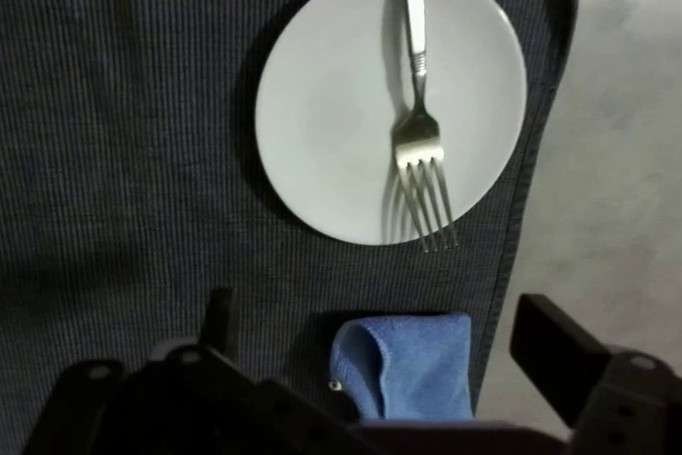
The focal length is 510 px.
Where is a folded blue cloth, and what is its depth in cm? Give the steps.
Position in the image: (431, 368)
Opposite edges: (329, 370), (468, 367)
Apparent size = √((468 - 329)² + (370 - 367)²) = 139 px
Physical size ≈ 8.8 cm
Depth = focal length × physical size / apparent size = 510 × 8.8 / 139 = 32.3 cm
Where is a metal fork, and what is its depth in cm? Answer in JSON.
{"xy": [419, 131], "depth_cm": 26.1}
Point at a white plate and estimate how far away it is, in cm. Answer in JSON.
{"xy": [326, 123], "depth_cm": 26.0}
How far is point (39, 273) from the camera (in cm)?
28.6
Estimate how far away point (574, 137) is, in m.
0.285
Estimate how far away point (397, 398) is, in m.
0.296
